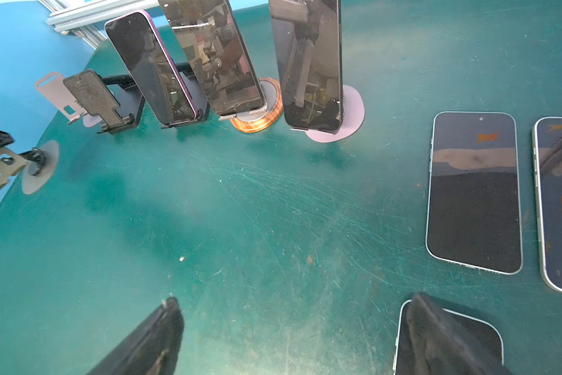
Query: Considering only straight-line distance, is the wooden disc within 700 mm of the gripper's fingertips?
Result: Yes
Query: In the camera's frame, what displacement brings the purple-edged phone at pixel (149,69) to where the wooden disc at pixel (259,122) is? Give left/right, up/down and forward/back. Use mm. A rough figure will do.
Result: Right by 154 mm / down by 69 mm / forward by 5 mm
